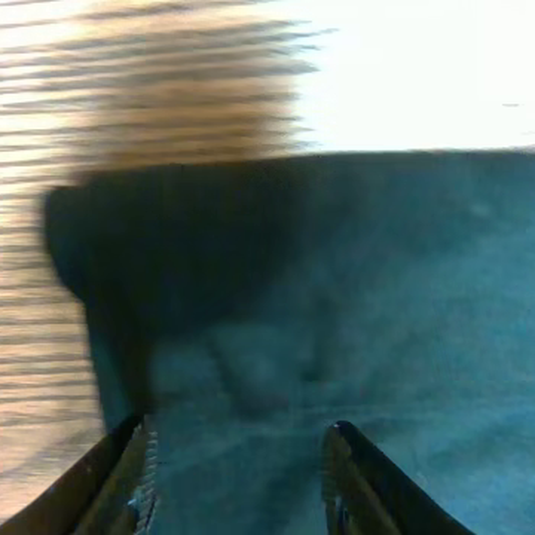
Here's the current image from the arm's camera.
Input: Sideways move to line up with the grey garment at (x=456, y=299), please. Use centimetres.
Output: right 5.1 centimetres
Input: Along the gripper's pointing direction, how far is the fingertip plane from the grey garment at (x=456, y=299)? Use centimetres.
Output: 2.7 centimetres
